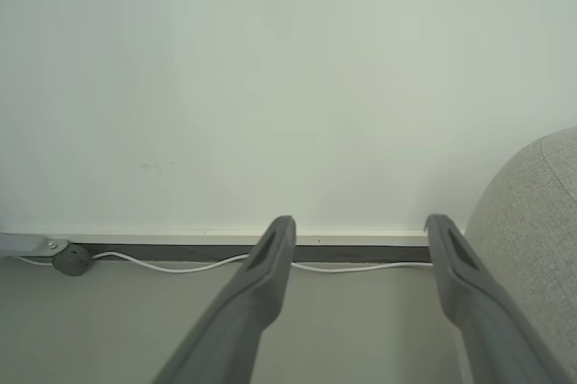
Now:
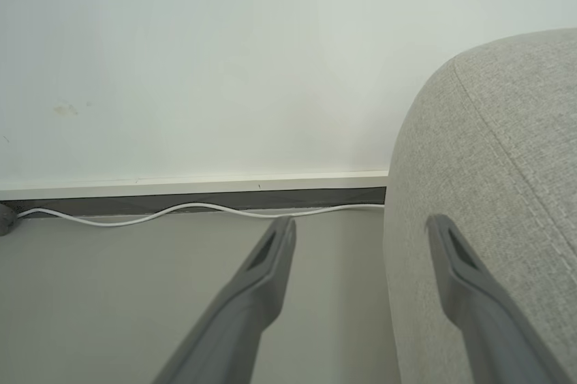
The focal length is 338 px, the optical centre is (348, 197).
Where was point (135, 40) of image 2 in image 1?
[222, 108]
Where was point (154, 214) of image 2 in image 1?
[218, 263]
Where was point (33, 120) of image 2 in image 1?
[120, 173]
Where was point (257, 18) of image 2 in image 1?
[333, 90]
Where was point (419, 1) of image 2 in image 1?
[489, 75]
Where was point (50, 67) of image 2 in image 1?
[142, 128]
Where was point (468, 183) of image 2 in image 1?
out of view
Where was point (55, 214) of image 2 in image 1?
[126, 258]
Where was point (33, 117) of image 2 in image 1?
[121, 171]
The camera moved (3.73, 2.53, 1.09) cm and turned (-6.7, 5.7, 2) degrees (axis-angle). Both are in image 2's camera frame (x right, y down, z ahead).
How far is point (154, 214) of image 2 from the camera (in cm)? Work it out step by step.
Same point in image 1: (218, 263)
Lens distortion: small
Corrected for the turn = (218, 263) rotated by (6.7, -5.7, -2) degrees = (182, 230)
Disparity in x = 182 - 154 = 28 px
Pixels from centre = 182 - 348 = -166 px
Depth = (focal length * move right - pixels from centre * move ahead) / disparity = (338 * 3.73 - (-166) * 1.09) / 28 = (1260.74 - (-180.94)) / 28 = 1441.68 / 28 = 51.5 cm
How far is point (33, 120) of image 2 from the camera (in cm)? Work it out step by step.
Same point in image 1: (120, 173)
Lens distortion: too large to triangulate
Depth: about 42.8 cm
